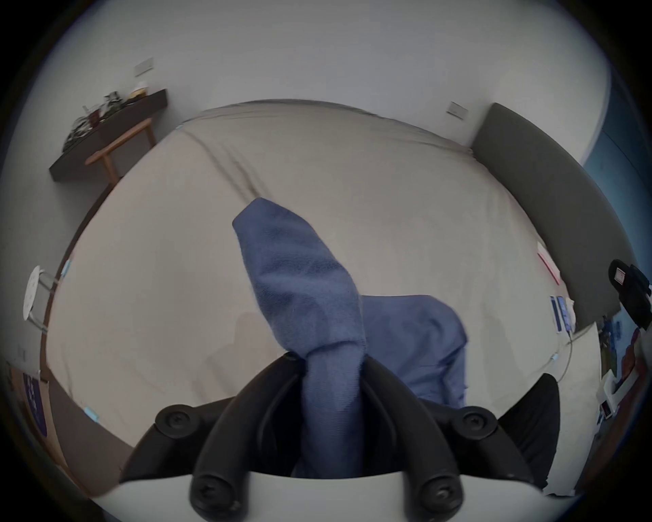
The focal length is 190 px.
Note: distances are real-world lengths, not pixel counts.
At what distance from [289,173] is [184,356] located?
453mm

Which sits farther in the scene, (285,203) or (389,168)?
(389,168)

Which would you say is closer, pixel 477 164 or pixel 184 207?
pixel 184 207

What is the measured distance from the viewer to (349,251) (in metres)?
0.345

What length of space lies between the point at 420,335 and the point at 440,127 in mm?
1542

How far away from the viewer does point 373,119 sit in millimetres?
924

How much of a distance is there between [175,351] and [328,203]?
0.399 meters

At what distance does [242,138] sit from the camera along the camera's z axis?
0.567m

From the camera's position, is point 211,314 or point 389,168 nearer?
point 211,314

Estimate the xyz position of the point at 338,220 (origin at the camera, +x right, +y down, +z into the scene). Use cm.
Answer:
(2.4, -8.5, 38.4)

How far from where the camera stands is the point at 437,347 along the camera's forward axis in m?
0.239

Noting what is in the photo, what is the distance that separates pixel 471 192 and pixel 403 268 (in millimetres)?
594

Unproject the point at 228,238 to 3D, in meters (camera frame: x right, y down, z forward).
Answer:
(-0.181, -0.043, 0.325)

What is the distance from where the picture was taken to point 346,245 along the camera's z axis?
0.351m

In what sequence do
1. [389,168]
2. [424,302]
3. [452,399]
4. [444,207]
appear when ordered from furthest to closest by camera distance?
[389,168], [444,207], [424,302], [452,399]

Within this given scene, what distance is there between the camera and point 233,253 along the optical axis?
12.20 inches

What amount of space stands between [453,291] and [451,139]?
148.5cm

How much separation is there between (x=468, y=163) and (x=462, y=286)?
98.0cm

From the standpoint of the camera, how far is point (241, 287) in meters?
0.279

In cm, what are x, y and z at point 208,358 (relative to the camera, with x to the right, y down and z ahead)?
(-16.3, 13.3, 21.4)

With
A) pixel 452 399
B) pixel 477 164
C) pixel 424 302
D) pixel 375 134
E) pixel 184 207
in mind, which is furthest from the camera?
pixel 477 164

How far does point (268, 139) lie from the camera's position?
1.861 ft

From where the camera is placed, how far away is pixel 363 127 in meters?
0.775
